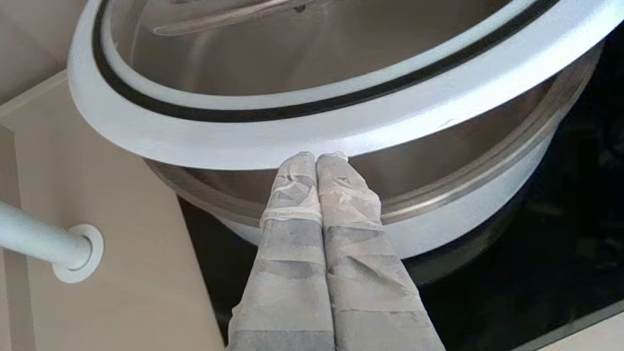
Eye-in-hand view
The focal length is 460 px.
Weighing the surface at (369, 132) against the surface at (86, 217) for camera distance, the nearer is the surface at (369, 132).
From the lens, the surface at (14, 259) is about 41.1cm away.
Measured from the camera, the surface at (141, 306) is 37.6cm away.
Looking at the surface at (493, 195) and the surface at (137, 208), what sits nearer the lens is the surface at (493, 195).
